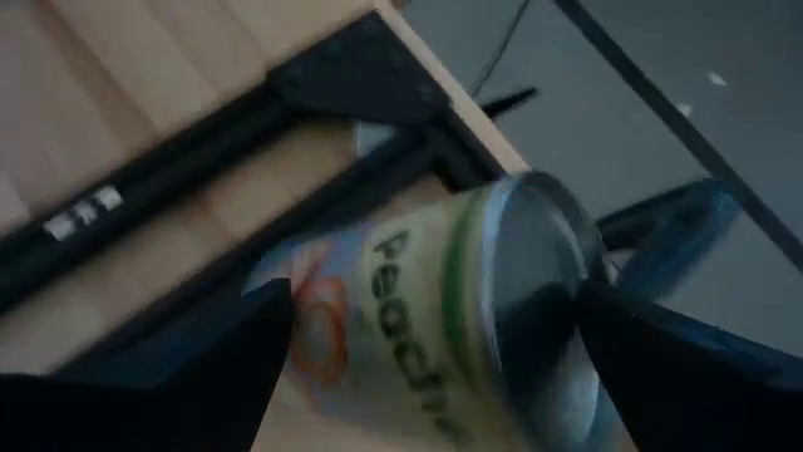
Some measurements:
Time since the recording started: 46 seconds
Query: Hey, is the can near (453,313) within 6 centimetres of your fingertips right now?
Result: yes
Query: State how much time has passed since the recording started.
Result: 46 seconds
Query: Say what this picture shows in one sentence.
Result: A blurry close-up shows a can with a hand-drawn-looking label, between dark gripper fingers, above a wooden surface with black bars on it.
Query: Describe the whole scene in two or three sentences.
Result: A metal can with a pale label, a green band and dark lettering that seems to start with "Peache" sits between two dark gripper fingers. Behind it is a light wooden surface with black bars joined by a black plate, and a grey floor or surface with a dark line fills the upper right. The picture is dim and blurred by motion.
